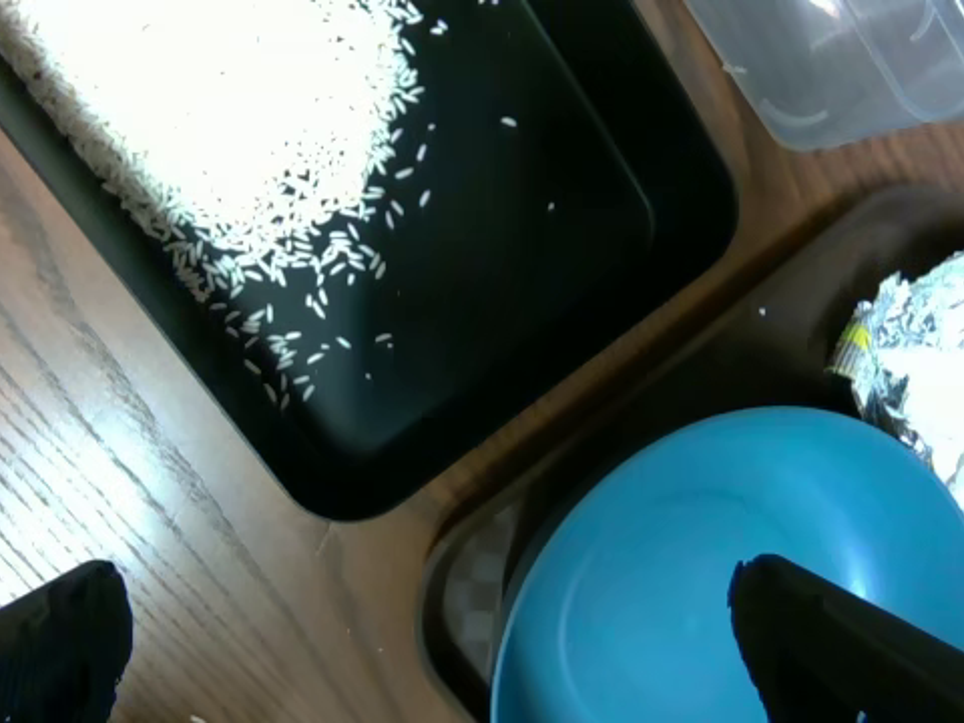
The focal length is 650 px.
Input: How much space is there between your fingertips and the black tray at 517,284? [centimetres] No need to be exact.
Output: 18 centimetres.
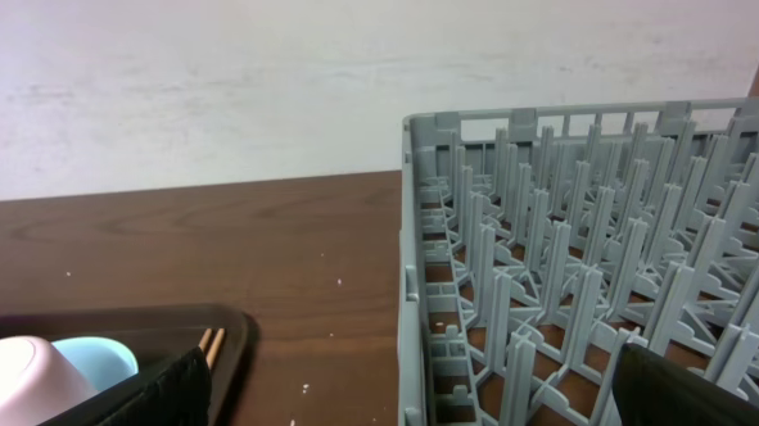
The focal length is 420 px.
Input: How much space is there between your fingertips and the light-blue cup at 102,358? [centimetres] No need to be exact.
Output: 27 centimetres.
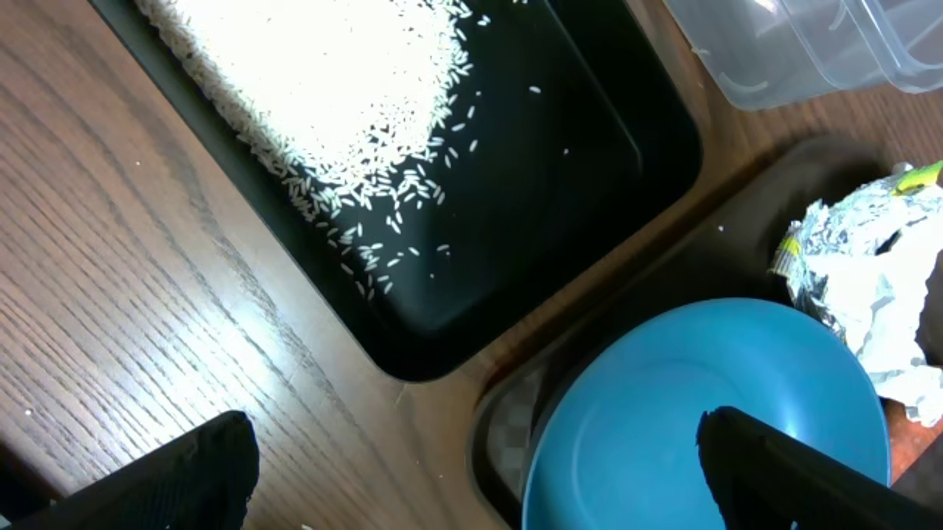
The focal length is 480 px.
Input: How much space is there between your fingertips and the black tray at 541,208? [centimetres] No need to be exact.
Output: 18 centimetres.
